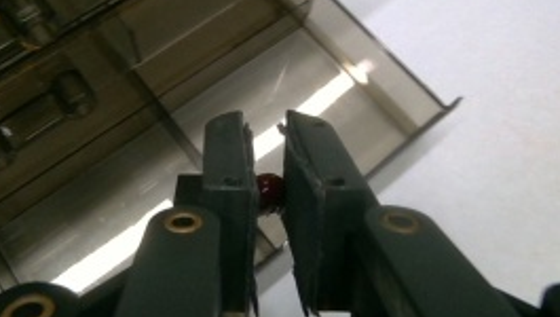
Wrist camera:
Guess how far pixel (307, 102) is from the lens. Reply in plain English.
Measured from the camera, pixel (307, 102) is 18.5 cm away.
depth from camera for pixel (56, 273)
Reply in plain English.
The depth of pixel (56, 273) is 14.9 cm.
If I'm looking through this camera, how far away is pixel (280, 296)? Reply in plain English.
Pixel (280, 296) sits 15.9 cm from the camera.
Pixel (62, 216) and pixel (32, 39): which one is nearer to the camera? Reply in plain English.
Out of pixel (62, 216) and pixel (32, 39), closest to the camera is pixel (32, 39).
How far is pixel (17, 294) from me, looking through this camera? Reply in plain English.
The photo places pixel (17, 294) at a depth of 5.8 cm.
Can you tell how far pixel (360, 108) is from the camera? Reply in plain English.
The photo places pixel (360, 108) at a depth of 18.7 cm.
